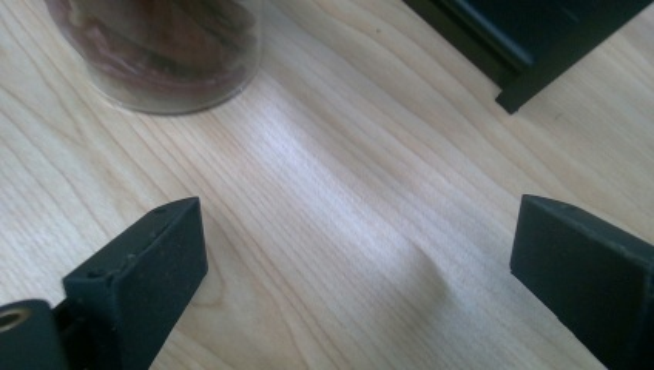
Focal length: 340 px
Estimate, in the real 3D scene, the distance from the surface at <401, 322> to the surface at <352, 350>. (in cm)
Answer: about 1.8 cm
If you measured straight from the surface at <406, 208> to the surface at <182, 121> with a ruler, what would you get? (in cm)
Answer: about 8.3 cm
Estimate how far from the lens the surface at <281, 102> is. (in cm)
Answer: about 12.4 cm
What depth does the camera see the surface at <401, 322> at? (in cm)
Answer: about 10.4 cm
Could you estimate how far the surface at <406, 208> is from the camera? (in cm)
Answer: about 11.9 cm
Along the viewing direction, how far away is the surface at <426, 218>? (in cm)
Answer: about 11.9 cm
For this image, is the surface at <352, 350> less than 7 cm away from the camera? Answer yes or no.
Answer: no
